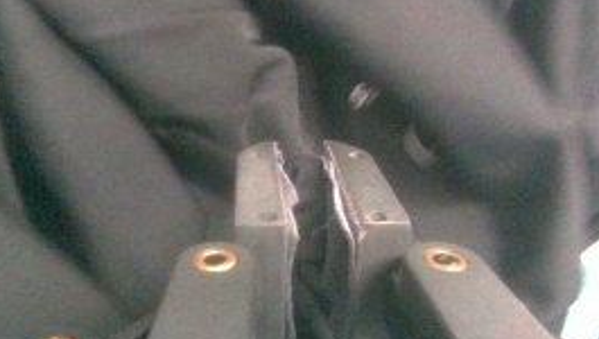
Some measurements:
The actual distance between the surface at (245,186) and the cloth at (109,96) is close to 5 centimeters.
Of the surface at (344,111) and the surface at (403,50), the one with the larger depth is the surface at (344,111).
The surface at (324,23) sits 10 centimeters from the camera.
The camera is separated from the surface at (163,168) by 11 centimeters.
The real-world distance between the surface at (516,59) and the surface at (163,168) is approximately 8 centimeters.
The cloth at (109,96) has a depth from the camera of 11 centimeters.
